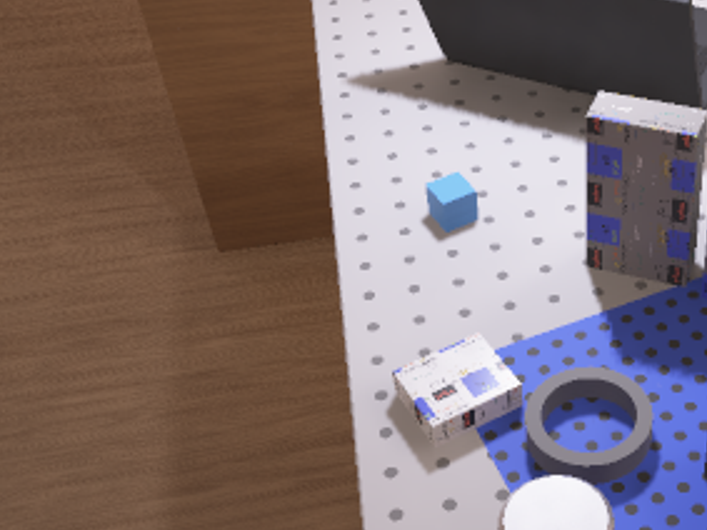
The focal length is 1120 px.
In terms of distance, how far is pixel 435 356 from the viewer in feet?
3.028

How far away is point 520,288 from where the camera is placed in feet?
3.300

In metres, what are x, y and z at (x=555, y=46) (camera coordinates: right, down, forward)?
(0.209, -0.229, 1.160)

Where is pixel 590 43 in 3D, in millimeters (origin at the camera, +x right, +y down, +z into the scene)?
(238, -226, 1124)

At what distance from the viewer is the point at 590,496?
698 millimetres

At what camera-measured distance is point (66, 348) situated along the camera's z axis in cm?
239.7

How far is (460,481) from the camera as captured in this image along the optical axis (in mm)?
859

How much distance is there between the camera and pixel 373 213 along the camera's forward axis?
111.2cm

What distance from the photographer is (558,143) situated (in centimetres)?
115.7

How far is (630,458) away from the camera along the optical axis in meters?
0.826

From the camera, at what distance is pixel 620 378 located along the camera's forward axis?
877 millimetres
